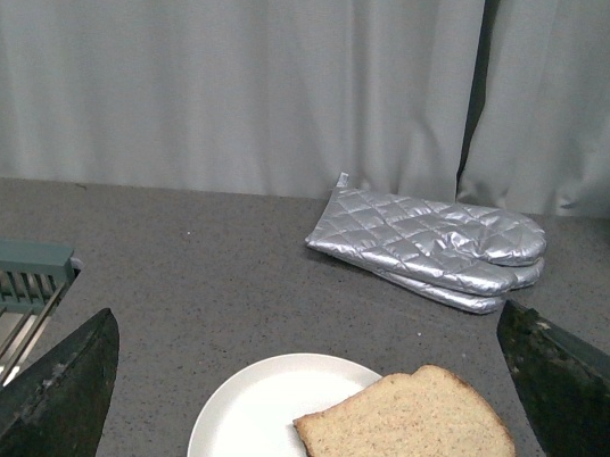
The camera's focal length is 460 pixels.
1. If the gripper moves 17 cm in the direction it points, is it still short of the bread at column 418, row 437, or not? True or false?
false
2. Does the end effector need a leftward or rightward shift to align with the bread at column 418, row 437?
right
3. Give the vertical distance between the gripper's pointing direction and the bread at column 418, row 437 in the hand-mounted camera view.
down by 22.2 cm
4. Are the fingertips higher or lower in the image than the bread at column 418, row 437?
higher
